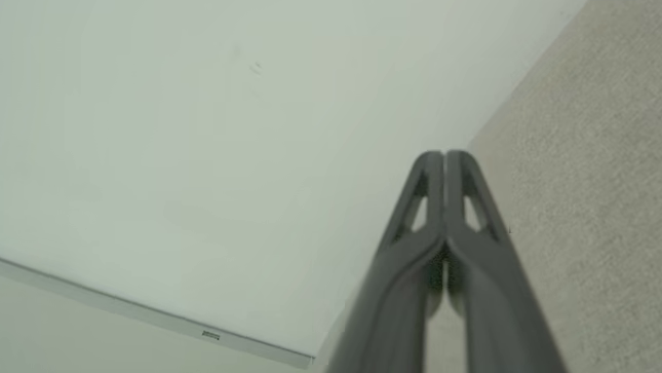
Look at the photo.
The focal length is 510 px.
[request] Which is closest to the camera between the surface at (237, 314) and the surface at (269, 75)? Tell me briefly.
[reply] The surface at (269, 75) is closer.
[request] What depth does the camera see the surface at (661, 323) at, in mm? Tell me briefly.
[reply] 186 mm.
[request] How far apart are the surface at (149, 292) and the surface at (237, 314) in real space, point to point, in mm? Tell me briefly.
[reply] It comes to 181 mm.
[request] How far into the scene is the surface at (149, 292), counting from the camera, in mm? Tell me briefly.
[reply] Maybe 1147 mm.
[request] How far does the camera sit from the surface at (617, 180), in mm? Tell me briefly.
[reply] About 240 mm from the camera.
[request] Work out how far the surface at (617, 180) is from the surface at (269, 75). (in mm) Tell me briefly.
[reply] Looks like 556 mm.
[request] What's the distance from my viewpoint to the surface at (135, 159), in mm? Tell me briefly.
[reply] 893 mm.
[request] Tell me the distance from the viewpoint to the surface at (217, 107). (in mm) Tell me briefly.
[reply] Approximately 780 mm.
